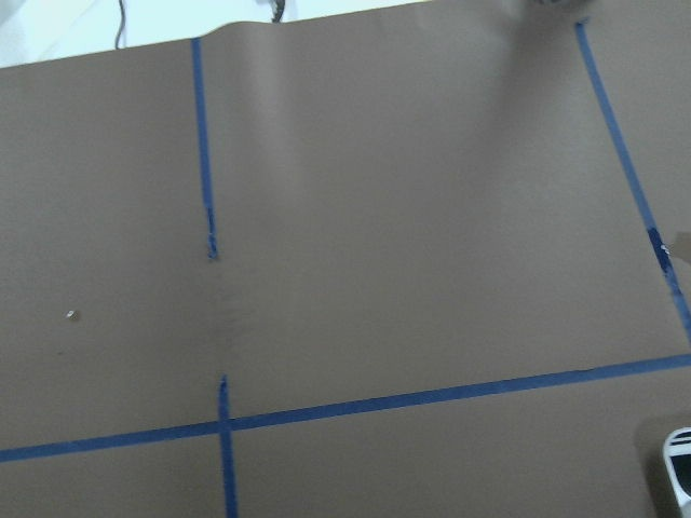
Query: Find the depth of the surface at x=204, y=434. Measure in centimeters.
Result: 41.9
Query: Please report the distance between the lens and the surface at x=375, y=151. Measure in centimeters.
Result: 48.8
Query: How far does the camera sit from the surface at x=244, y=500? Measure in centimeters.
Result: 40.2
